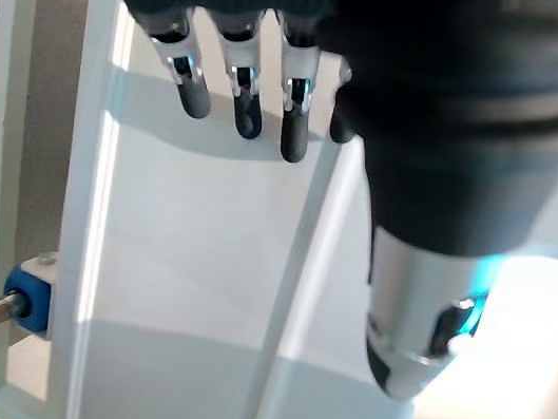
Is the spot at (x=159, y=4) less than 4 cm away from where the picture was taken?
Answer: No
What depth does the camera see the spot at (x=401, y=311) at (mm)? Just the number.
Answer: 67
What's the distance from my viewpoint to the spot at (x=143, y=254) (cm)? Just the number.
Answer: 17.8
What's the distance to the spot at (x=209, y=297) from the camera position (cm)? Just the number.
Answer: 16.9
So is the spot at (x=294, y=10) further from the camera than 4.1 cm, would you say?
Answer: Yes
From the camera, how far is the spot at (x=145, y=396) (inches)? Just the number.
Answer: 7.3
